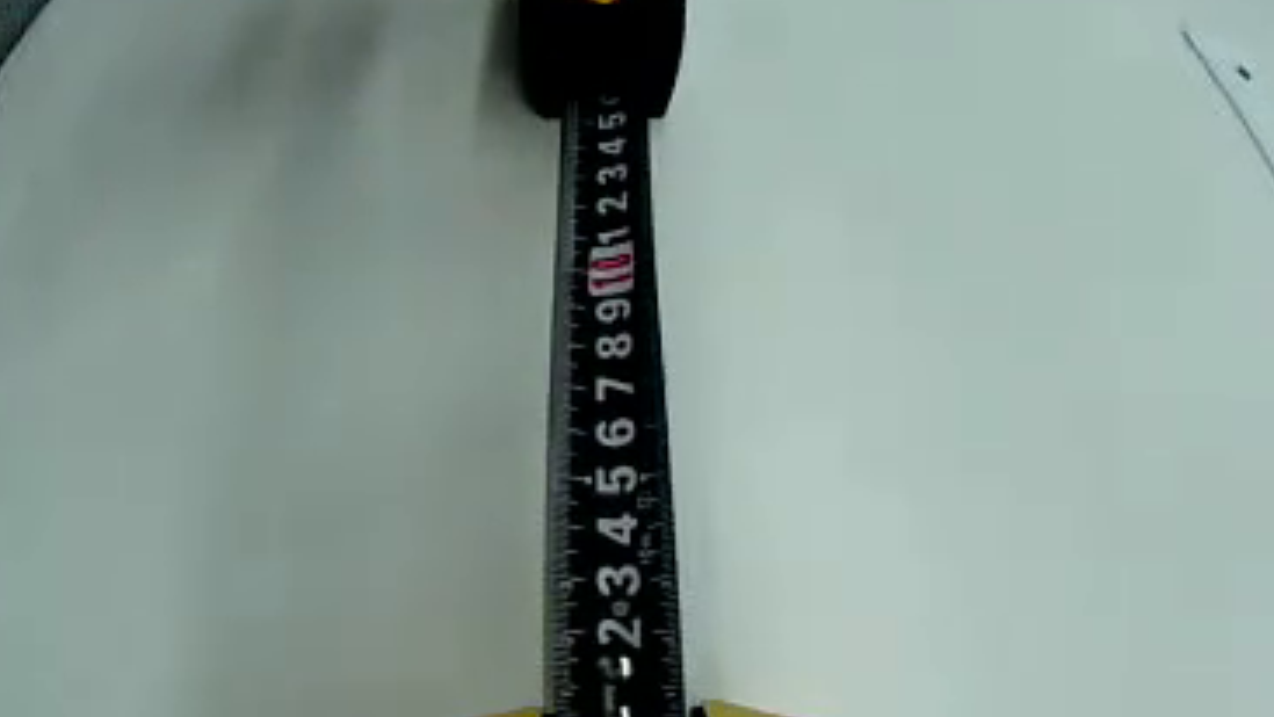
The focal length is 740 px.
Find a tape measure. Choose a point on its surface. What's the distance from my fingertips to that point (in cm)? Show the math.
Where the fingertips would meet: at (656, 699), depth ~ 12.5 cm
Tape measure: at (614, 694), depth ~ 11.6 cm
Forward = object depth - fingertip depth = 11.6 - 12.5 = -0.9 cm
Right of the fingertips ~ -0.7 cm
Down from the fingertips ~ -0.6 cm
Straight-line distance = sqrt(forward**2 + right**2 + down**2) = sqrt((-0.9)**2 + (-0.7)**2 + (-0.6)**2) = 1.3 cm
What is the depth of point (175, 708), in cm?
12.8
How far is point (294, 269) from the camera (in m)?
0.181
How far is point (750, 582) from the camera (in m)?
0.144
